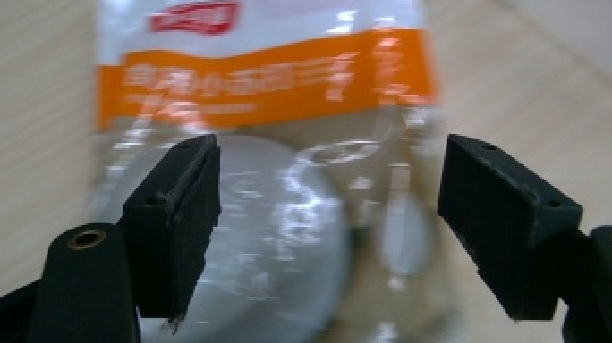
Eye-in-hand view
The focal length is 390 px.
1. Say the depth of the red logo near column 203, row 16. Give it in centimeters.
about 19.1 cm
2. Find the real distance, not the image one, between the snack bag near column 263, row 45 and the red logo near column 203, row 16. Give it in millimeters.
about 38 mm
